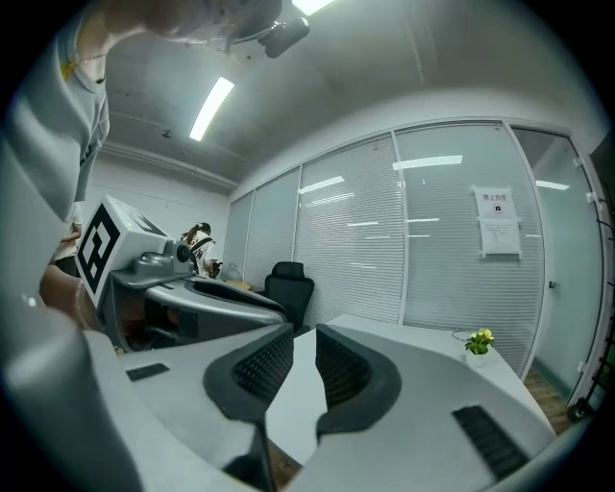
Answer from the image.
[request] Give me the range from the camera to the point at <404, 290>. Measure in m. Round it. Answer in JSON.
[reply] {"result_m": 0.9}
[request] What is the distance between the point at <267, 224> and the point at <354, 224>, measured point to point (m)? Round it. Answer in JSON.
[reply] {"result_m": 1.2}
[request] Tell me the distance from the camera to the point at <346, 209>. Measure in m. Round it. Answer in JSON.
[reply] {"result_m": 1.2}
[request] Distance of the point at <403, 202> from camera < 0.6 m? Answer in JSON.
[reply] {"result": false}
[request] The point at <267, 224> or the point at <354, 224>, which one's closer? Answer in JSON.
[reply] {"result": "point at <354, 224>"}
[request] I'd like the distance from the camera to the point at <332, 224>. Measure in m. Round it. Answer in JSON.
[reply] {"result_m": 1.3}
[request] What's the distance from my viewpoint to the point at <282, 299> (m)? Round it. Answer in JSON.
[reply] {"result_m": 1.3}
